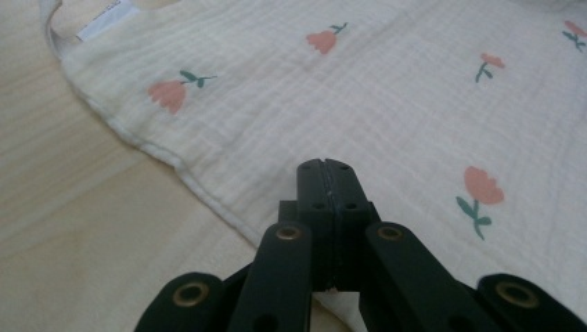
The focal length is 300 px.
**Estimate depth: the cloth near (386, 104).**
139 millimetres.

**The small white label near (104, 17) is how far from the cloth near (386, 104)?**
143 millimetres.

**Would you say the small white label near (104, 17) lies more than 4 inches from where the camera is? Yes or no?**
Yes.

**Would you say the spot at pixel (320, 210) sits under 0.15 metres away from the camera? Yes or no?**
Yes.

